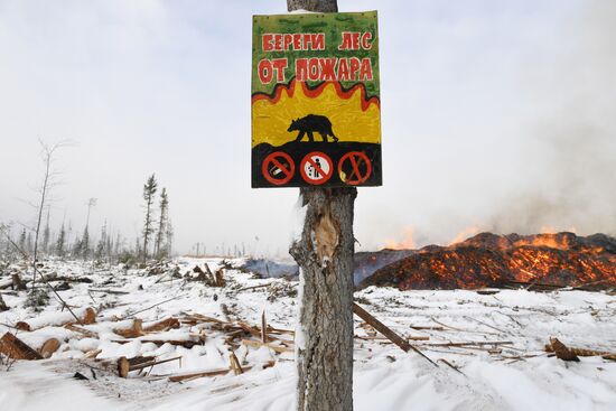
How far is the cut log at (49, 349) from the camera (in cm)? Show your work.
Edge pixels: (40, 355), (58, 339)
True size ≈ 34.9 cm
Size in the image = sqrt((58 - 40)^2 + (355 - 339)^2) = 24 px
Focal length ≈ 330 px
Distance from the camera = focal length * true size / size in the image = 330 * 34.9 / 24 = 479.9 cm
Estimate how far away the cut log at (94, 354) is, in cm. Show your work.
Edge pixels: (84, 355), (101, 352)
True size ≈ 24.8 cm
Size in the image = sqrt((101 - 84)^2 + (355 - 352)^2) = 17 px
Distance from the camera = focal length * true size / size in the image = 330 * 24.8 / 17 = 481.4 cm
